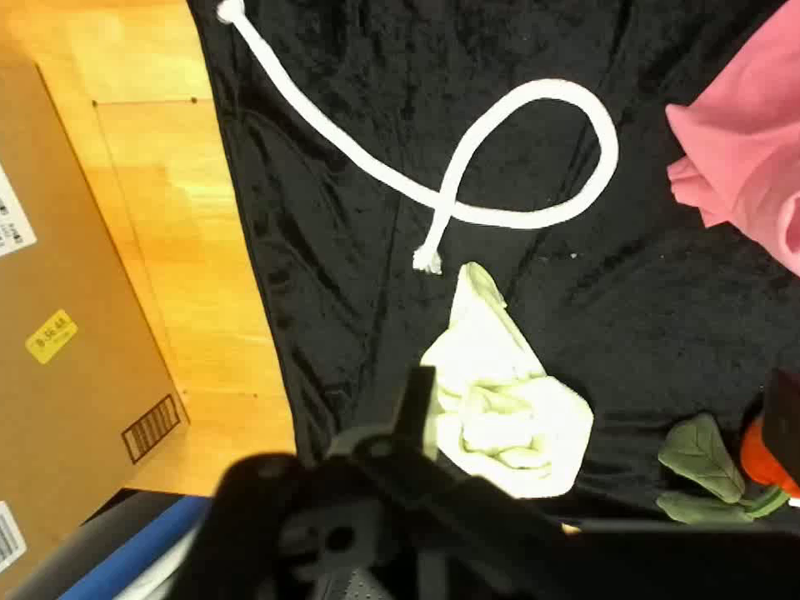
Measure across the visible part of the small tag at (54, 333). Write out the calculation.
Real size ≈ 4.4 cm
Opposite edges: (33, 355), (70, 318)
Size in pixels = √((70 - 33)² + (355 - 318)²) = 52 px
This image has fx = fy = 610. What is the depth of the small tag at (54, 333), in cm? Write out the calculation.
Distance = focal length · real size / size in pixels = 610 · 4.4 / 52 = 51.6 cm
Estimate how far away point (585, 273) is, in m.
0.534
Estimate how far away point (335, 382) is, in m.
0.626
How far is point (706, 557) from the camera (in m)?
0.089
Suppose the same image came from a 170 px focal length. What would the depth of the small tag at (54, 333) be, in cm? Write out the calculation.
Distance = focal length · real size / size in pixels = 170 · 4.4 / 52 = 14.4 cm
